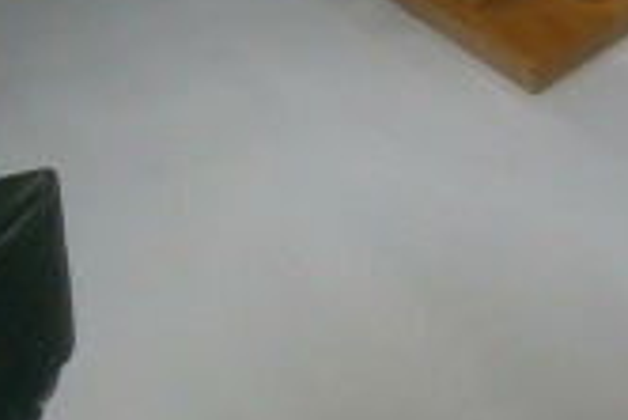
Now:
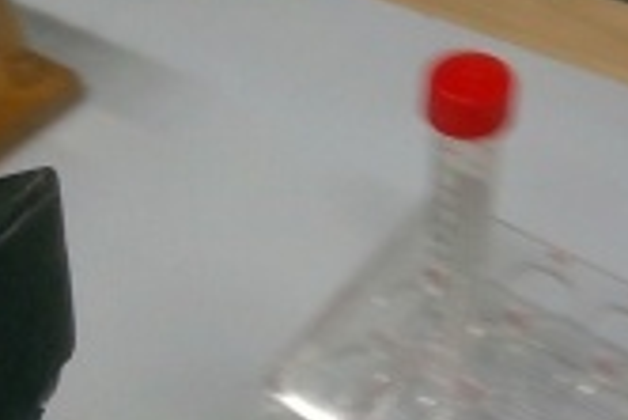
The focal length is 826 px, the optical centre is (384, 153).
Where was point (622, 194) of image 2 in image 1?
out of view
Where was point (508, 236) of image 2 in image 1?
out of view
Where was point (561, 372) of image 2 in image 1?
out of view
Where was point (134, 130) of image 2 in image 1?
out of view
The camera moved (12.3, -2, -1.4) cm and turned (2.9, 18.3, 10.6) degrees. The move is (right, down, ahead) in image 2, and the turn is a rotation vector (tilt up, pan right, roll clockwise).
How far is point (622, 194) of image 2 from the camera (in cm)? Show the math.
Match in image 1: out of view, so can't triangulate
Estimated depth: about 33.3 cm
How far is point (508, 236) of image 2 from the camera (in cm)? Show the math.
Match in image 1: out of view, so can't triangulate
Estimated depth: about 22.3 cm
